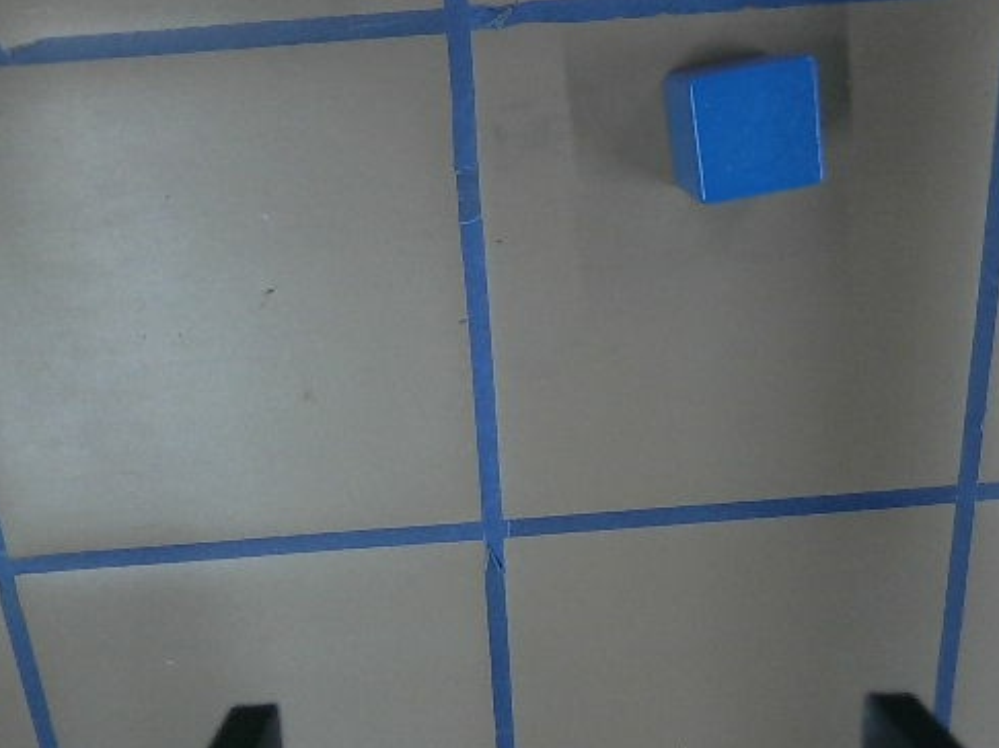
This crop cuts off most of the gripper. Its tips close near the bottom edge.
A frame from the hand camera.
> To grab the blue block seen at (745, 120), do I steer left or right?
right
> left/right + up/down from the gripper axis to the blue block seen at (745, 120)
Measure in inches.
right: 3.2 in, then up: 5.3 in
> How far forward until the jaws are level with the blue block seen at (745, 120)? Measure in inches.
8.7 in
